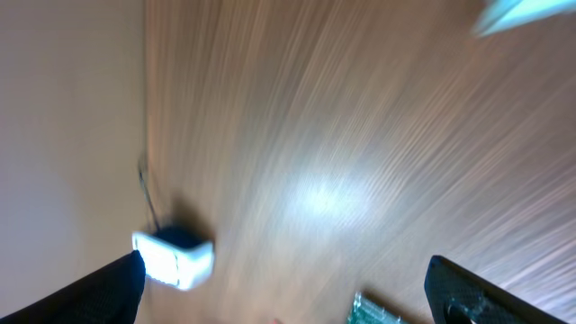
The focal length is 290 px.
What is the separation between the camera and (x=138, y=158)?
0.531 metres

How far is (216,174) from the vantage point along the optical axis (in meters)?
0.437

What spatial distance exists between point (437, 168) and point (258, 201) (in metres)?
0.235

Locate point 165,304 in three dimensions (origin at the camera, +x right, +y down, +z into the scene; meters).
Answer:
(-0.337, 0.403, 0.812)

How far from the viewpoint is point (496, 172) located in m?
0.234

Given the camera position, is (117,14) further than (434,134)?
Yes

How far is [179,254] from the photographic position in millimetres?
493

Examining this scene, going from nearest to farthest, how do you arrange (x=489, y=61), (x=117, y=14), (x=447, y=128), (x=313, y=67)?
(x=489, y=61) < (x=447, y=128) < (x=313, y=67) < (x=117, y=14)

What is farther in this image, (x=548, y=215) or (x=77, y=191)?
(x=77, y=191)

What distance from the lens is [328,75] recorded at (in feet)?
0.915

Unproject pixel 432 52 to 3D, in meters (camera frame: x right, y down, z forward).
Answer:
(0.114, -0.084, 0.225)

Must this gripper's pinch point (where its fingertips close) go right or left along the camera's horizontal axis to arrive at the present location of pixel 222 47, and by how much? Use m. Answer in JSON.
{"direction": "left", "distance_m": 0.072}

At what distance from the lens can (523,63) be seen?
7.80 inches

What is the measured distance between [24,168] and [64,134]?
0.061 meters

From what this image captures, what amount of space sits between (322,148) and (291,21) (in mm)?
130

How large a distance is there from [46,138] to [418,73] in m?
0.436

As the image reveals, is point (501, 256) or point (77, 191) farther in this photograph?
point (77, 191)

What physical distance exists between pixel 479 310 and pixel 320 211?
286 millimetres

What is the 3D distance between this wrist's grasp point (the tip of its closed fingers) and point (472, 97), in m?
0.209

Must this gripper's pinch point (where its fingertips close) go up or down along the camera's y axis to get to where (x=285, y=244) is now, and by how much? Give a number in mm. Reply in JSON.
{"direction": "down", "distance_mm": 84}

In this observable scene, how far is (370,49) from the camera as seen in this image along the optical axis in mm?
249

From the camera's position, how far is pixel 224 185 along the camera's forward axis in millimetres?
439

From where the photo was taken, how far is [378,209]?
30.9cm

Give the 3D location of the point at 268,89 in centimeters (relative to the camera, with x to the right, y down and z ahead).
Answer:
(-1.8, -7.9, 32.3)

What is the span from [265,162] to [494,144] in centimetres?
23.8

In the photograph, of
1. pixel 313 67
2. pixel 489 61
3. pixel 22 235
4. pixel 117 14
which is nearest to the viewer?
pixel 489 61

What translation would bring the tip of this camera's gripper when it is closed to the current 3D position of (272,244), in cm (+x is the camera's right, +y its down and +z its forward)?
(-1.9, 8.9, 33.8)
